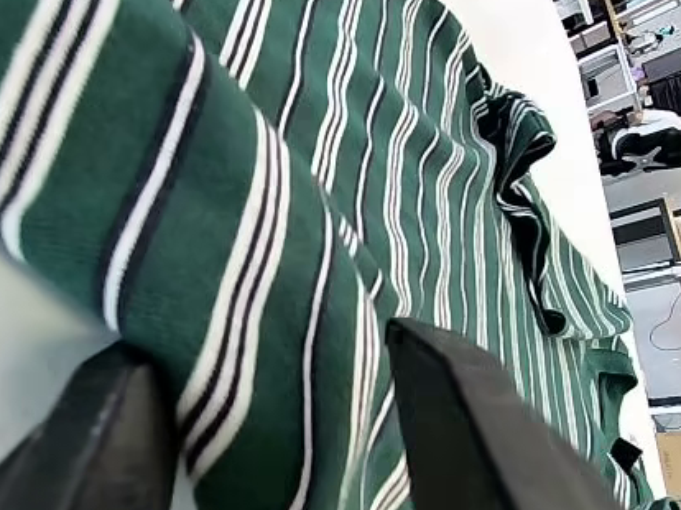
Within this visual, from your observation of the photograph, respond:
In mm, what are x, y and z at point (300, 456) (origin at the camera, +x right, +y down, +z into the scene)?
(-7, 36, 87)

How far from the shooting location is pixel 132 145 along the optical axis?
0.257ft

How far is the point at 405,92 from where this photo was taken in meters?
0.221

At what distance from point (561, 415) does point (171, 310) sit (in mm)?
278

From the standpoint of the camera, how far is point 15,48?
71 mm

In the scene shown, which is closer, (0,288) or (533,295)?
(0,288)

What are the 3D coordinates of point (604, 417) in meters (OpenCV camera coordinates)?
(0.197, 0.122, 0.385)

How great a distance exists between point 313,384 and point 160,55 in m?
0.063

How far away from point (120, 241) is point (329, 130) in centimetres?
9.7

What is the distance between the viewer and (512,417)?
0.067 m

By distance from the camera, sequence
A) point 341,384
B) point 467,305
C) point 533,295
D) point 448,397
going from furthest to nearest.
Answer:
point 533,295 > point 467,305 > point 341,384 > point 448,397

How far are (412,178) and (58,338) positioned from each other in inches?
6.07

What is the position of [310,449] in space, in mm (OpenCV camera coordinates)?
(-6, 36, 89)

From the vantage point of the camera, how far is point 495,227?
11.41 inches

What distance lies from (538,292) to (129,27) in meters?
0.293

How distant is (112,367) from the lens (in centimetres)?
6.8

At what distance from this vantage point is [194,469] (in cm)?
7.9

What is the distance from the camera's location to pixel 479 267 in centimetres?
24.6

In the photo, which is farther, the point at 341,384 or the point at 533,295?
the point at 533,295

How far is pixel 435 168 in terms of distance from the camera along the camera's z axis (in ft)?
0.745

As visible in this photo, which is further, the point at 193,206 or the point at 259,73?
the point at 259,73

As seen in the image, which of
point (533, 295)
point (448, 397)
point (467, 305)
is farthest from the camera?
point (533, 295)

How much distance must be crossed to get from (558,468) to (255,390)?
0.156 feet
